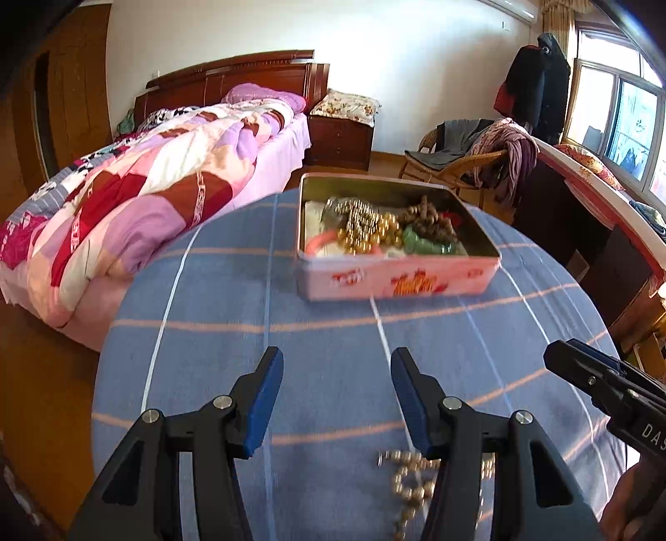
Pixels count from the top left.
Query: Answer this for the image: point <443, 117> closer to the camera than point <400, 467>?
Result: no
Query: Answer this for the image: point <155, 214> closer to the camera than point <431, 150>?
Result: yes
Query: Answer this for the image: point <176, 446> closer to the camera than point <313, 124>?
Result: yes
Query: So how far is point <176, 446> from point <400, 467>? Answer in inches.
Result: The distance separating point <176, 446> and point <400, 467> is roughly 5.1 in.
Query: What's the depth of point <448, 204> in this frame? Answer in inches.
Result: The depth of point <448, 204> is 12.2 in.
